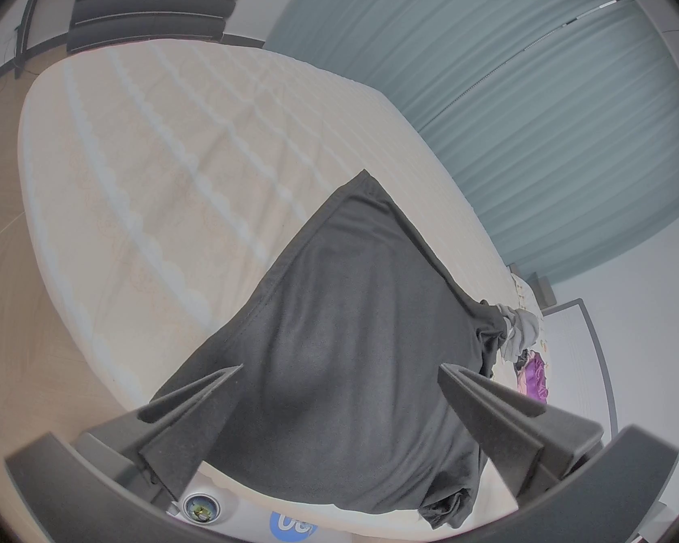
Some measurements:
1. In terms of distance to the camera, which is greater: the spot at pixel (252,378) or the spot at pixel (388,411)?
the spot at pixel (388,411)
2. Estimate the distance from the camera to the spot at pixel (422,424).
roughly 21.6 cm
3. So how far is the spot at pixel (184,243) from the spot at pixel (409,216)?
roughly 39.3 cm
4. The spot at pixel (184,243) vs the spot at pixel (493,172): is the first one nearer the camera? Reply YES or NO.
YES
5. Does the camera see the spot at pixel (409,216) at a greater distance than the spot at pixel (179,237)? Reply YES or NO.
YES
